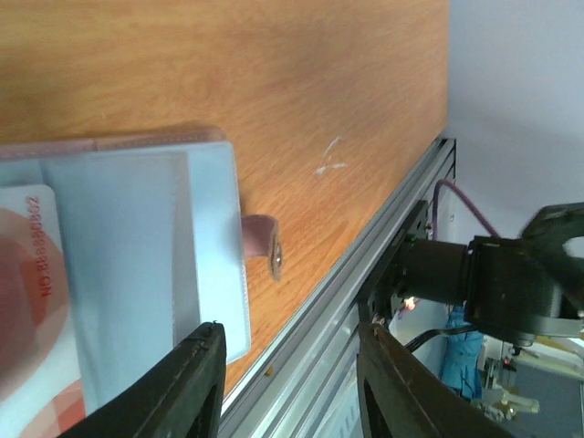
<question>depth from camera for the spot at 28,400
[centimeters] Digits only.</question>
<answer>9.4</answer>
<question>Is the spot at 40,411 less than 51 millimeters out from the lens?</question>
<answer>no</answer>
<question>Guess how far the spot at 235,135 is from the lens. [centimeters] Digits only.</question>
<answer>16.2</answer>
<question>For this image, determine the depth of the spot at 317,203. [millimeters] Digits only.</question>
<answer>232</answer>
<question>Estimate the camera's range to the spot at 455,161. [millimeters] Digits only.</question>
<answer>612</answer>
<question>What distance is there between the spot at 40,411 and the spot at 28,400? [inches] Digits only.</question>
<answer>0.2</answer>
